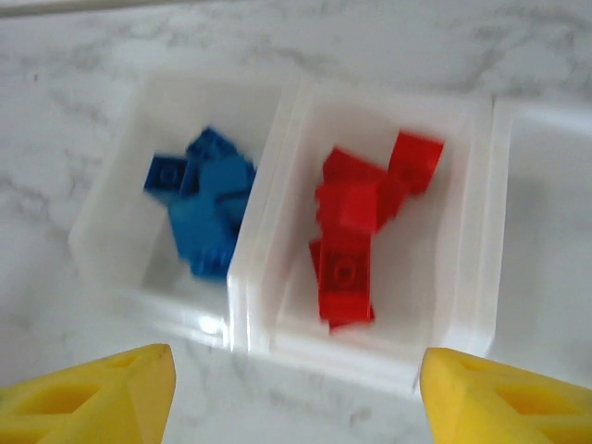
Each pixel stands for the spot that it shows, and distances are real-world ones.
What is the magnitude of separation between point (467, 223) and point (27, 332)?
344 mm

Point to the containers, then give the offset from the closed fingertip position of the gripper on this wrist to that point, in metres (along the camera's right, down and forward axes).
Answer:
[248,306], offset (-0.028, 0.012, 0.120)

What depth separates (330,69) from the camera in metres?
0.342

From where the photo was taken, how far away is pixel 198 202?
240 mm

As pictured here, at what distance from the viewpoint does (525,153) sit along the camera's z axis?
24.1 centimetres

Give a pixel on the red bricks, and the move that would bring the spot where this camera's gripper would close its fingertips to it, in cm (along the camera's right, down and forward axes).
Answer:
[353, 231], offset (3.7, -3.2, 14.4)

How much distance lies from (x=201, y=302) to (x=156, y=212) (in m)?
0.083

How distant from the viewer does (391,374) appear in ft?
0.696

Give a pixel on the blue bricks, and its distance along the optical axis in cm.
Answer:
[199, 199], 24.1 cm

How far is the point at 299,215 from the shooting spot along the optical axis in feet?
0.839

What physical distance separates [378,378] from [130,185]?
21.3 centimetres

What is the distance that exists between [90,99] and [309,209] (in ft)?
0.883

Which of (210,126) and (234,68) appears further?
(234,68)

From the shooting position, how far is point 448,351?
87mm

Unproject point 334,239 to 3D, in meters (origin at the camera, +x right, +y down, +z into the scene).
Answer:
(0.025, 0.009, 0.238)

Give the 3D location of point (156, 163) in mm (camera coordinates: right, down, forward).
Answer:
(-108, -48, 281)

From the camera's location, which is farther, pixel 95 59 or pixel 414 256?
pixel 95 59

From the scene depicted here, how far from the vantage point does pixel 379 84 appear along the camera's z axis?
32.8 centimetres

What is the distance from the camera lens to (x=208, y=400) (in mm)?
261
